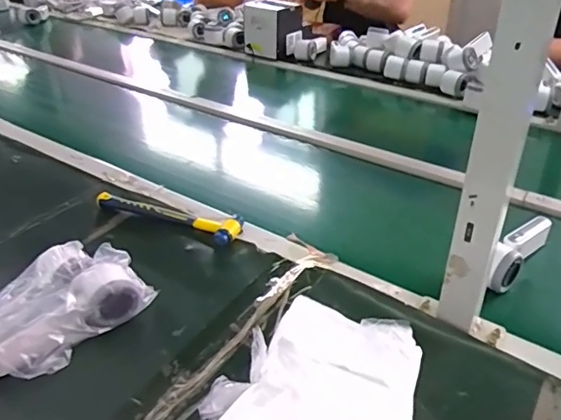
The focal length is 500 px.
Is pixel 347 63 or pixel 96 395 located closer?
pixel 96 395

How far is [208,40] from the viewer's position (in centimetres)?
160.5

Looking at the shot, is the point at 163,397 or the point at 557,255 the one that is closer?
the point at 163,397

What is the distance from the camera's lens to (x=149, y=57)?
1889 mm

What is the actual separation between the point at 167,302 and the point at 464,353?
35.5 cm

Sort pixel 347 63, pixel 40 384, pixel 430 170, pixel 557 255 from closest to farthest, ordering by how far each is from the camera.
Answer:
pixel 40 384, pixel 557 255, pixel 430 170, pixel 347 63

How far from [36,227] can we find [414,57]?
3.176ft

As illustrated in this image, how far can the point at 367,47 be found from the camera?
4.497 ft

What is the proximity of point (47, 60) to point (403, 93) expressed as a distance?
1071 millimetres

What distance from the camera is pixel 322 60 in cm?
150.6

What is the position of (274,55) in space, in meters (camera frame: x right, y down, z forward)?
(-0.014, -0.446, 1.409)

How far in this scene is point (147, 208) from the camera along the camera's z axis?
77.4 cm

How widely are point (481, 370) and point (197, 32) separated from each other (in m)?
1.395

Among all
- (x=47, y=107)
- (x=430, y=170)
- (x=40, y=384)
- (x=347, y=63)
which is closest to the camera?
(x=40, y=384)

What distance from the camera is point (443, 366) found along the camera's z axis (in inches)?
20.88

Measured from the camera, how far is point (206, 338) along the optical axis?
23.28 inches

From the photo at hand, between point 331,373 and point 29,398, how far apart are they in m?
0.317

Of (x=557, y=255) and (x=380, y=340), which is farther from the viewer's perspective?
(x=557, y=255)

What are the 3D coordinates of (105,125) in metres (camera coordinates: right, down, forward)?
(-0.592, -0.292, 1.703)

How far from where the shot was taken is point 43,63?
1.512 metres

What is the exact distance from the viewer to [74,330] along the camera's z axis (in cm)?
57.0

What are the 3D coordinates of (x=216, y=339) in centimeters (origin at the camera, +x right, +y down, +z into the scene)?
(-7.2, 14.7, 58.7)

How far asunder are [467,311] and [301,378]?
22.2 centimetres
